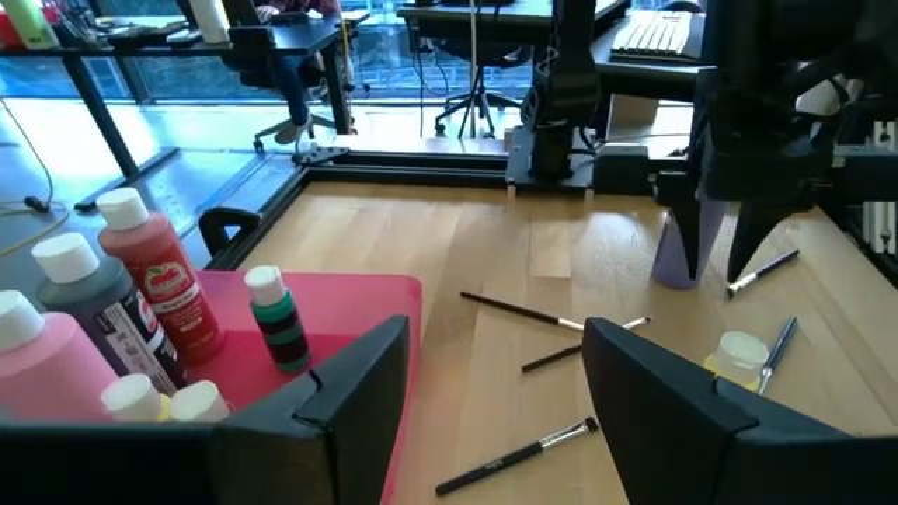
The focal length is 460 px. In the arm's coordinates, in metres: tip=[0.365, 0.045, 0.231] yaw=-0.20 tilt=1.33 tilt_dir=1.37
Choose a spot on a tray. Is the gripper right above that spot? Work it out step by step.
Tray: at (351, 303)
Where the gripper would land: below the image
Gap right in the image ~ -0.107 m
Gap up in the image ~ 0.242 m
Image right, in the arm's axes = (cos(yaw), sin(yaw)) = (cos(-0.20), sin(-0.20)) = (0.980, -0.199)
Image up, in the arm's axes = (-sin(yaw), cos(yaw)) = (0.199, 0.980)
Move = gap right * image right + gap up * image up = -0.107 * (0.980, -0.199) + 0.242 * (0.199, 0.980) = (-0.057, 0.258) m
Goal = tip + move = (0.365, 0.045) + (-0.057, 0.258) = (0.308, 0.303) m
Distance to move = sqrt((-0.057)**2 + 0.258**2) = 0.264 m
Lined up (within 0.02 m)? 0.264 >= 0.02, so no
